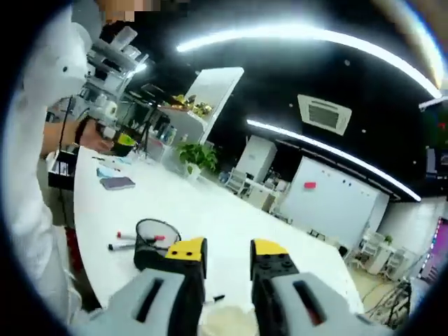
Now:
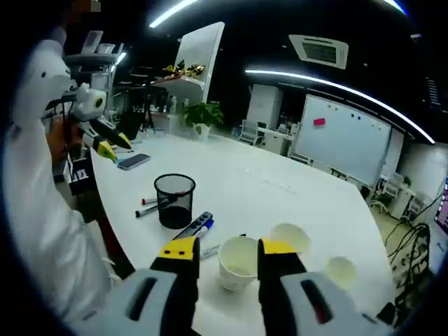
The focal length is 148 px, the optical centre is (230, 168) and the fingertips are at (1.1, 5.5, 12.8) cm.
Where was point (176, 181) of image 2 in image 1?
[158, 224]
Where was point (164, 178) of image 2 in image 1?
[147, 221]
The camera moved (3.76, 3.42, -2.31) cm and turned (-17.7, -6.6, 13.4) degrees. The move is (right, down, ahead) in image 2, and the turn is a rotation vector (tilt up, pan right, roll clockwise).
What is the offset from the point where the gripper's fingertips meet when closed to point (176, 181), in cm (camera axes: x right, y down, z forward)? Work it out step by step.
Match in image 1: (158, 224)
Lens distortion: too large to triangulate
Depth ≈ 33.6 cm
Right of the camera ≈ -12.9 cm
Down from the camera ≈ 3.2 cm
Offset = (right, down, depth) - fingertips = (-12.9, 3.2, 33.6) - (1.1, 5.5, 12.8) = (-14.0, -2.3, 20.8) cm
Between the fingers? no
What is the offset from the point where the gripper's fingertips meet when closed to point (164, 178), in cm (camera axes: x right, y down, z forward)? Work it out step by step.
Match in image 1: (147, 221)
Lens distortion: too large to triangulate
Depth ≈ 31.6 cm
Right of the camera ≈ -15.2 cm
Down from the camera ≈ 2.4 cm
Offset = (right, down, depth) - fingertips = (-15.2, 2.4, 31.6) - (1.1, 5.5, 12.8) = (-16.3, -3.1, 18.8) cm
Between the fingers? no
